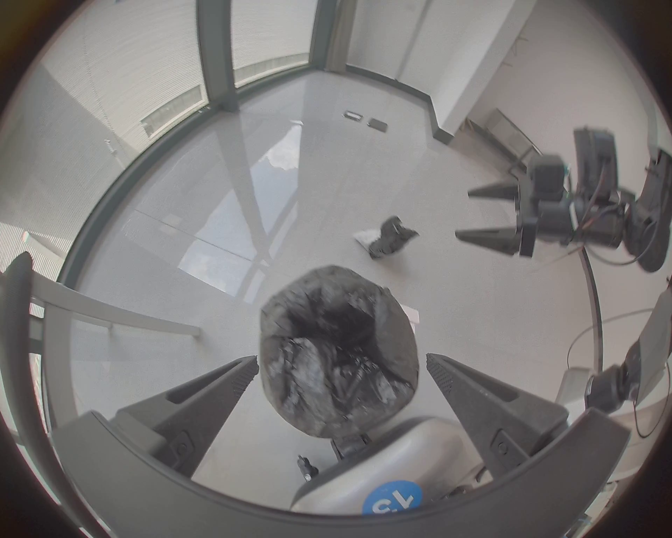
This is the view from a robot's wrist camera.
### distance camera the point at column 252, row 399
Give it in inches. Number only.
14.2

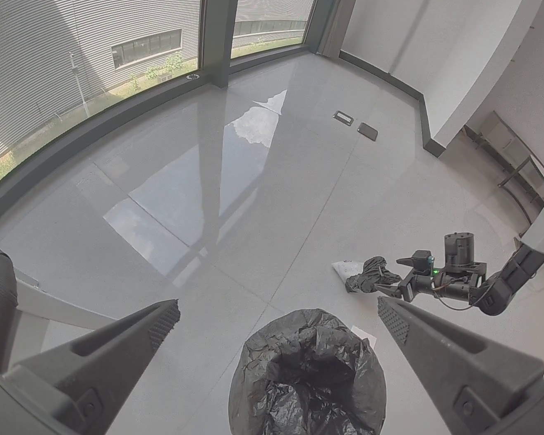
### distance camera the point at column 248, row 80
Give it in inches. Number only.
45.4

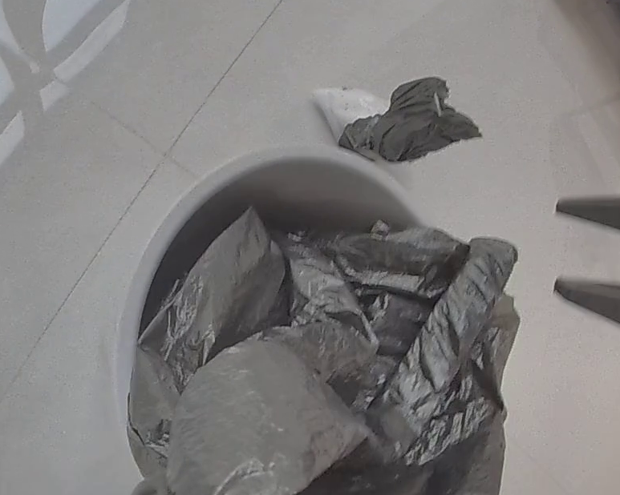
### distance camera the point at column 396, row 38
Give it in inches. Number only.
26.9

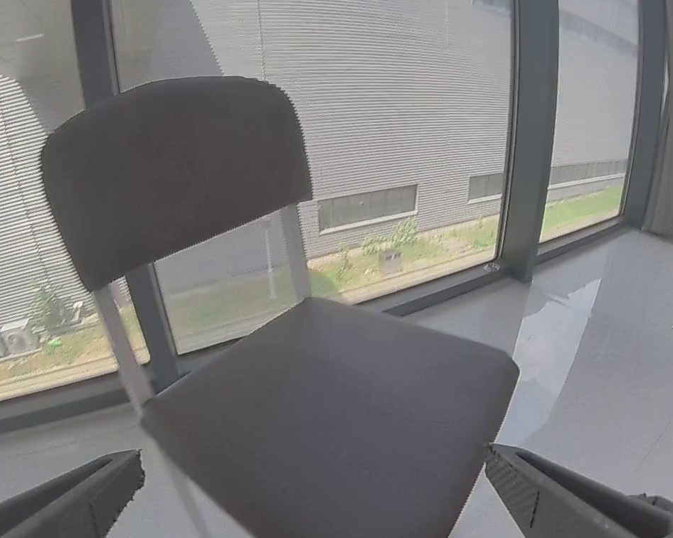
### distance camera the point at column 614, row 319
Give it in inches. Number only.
50.7

